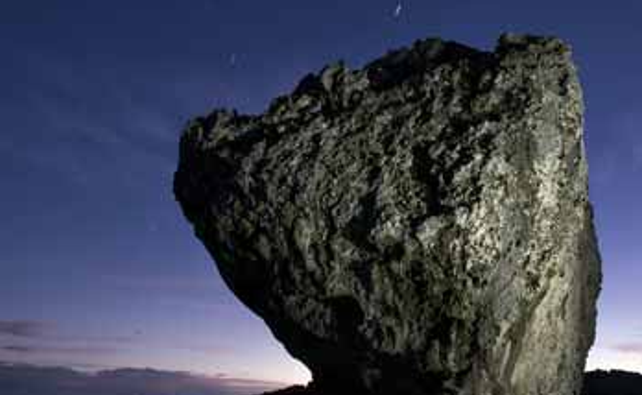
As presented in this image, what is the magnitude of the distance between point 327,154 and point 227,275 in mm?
3272

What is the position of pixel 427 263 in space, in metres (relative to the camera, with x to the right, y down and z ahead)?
(1.64, 1.01, 12.02)

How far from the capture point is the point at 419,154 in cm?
1274

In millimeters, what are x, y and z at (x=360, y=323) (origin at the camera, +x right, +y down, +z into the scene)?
(672, 2088, 13001)

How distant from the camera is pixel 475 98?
1295cm

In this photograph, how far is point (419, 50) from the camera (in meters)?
14.8

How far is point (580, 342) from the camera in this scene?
555 inches

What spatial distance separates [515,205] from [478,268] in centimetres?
119

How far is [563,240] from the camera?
12.7 metres

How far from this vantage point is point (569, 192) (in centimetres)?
1282

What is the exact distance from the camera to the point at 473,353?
12.3 metres

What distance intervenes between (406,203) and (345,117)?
82.7 inches

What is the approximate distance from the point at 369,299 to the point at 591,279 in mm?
4947

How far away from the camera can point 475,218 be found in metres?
11.9

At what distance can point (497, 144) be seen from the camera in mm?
12273

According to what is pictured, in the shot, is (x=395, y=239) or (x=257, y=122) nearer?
(x=395, y=239)

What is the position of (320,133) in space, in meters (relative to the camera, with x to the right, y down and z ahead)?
(0.01, -1.08, 13.50)

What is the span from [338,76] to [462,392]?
6067 millimetres

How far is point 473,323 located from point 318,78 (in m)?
5.53
